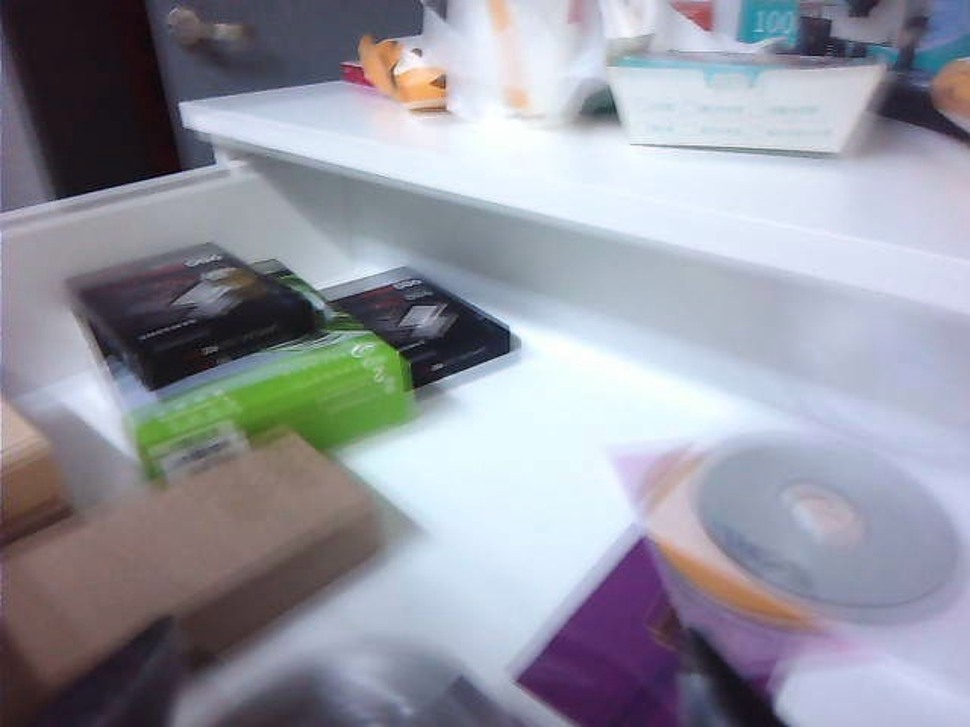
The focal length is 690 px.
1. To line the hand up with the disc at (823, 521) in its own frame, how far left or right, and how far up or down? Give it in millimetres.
Move 162 millimetres to the right and 155 millimetres down.
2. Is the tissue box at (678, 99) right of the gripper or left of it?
From what I can see, right.
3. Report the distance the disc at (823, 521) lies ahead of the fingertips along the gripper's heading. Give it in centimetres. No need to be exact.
18 centimetres forward.
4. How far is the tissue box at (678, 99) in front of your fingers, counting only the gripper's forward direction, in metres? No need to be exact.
Around 0.31 metres to go.
